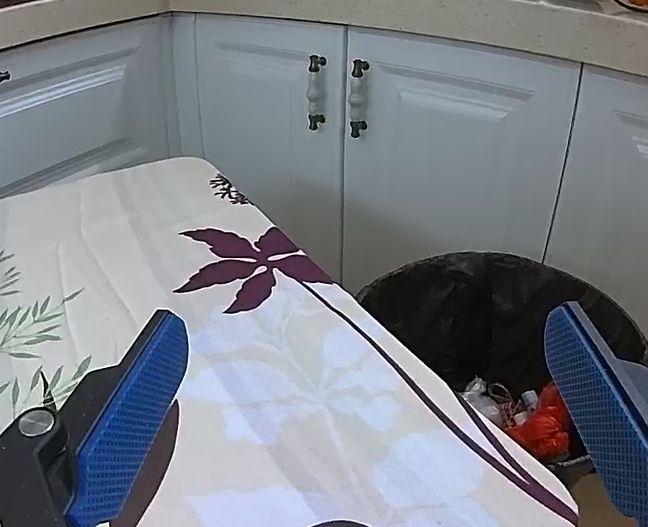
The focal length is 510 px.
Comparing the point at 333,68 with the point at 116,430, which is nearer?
the point at 116,430

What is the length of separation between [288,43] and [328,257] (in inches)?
14.94

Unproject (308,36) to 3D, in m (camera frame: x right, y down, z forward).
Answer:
(-0.028, -0.342, 0.721)

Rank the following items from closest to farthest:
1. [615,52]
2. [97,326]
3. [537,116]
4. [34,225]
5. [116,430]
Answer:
[116,430]
[97,326]
[34,225]
[615,52]
[537,116]

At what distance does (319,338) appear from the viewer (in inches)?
12.47

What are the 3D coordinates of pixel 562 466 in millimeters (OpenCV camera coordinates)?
(149, 138, 288)

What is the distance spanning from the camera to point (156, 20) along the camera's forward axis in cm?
84.0

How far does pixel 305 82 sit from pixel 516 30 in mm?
352

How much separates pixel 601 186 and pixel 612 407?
0.59 meters

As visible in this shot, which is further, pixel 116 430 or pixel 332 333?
pixel 332 333

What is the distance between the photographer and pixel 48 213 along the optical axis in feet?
1.46

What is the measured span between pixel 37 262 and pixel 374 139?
20.48 inches

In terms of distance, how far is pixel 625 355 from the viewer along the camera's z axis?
398 millimetres

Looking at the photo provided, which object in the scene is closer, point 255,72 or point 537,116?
point 537,116

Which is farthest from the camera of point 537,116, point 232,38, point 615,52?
point 232,38

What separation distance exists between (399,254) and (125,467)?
757mm

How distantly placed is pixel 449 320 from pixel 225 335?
28.4 centimetres

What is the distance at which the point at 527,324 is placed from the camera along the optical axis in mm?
506

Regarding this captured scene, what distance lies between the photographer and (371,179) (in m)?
0.79

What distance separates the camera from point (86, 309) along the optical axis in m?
0.33

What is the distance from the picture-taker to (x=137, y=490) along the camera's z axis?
223mm

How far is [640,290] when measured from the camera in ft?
1.99

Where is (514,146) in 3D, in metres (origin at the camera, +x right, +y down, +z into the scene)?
(0.250, -0.150, 0.624)
